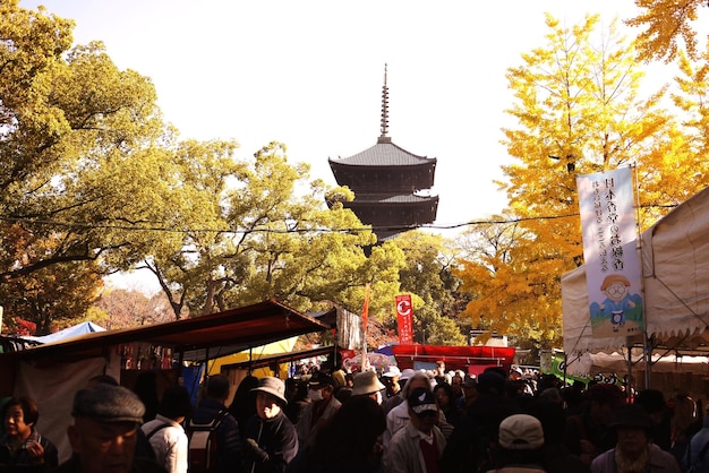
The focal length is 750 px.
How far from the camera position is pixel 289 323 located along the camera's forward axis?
9.81m

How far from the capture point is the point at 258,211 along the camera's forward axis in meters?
31.5

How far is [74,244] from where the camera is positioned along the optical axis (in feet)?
59.2

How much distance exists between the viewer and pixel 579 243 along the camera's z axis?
1512 cm

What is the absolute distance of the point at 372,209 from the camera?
5550 cm

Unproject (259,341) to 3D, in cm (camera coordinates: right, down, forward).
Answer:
(-156, 173, 1235)

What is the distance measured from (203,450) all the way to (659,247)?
5709 mm

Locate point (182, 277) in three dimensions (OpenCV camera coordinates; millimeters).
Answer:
(-6768, 1631, 29484)

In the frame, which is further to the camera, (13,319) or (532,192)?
(13,319)

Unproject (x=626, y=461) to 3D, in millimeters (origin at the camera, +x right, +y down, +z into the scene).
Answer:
(1468, 1211, 4027)

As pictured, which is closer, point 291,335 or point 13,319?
point 291,335

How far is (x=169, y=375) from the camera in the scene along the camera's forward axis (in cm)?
1059

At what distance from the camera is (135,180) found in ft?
58.5

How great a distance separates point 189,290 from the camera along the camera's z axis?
31906 mm

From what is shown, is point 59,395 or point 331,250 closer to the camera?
point 59,395

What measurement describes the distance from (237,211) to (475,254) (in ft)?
74.3

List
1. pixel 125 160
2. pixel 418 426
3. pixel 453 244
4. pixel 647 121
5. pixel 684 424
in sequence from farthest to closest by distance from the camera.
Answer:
pixel 453 244
pixel 125 160
pixel 647 121
pixel 684 424
pixel 418 426

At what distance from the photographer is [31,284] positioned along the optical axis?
25469 mm

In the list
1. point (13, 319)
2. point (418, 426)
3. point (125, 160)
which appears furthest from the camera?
point (13, 319)

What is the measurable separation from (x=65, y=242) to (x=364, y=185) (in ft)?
130

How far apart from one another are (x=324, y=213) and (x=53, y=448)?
27404 mm

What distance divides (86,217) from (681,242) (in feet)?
45.1

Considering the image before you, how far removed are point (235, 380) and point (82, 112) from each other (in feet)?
24.9
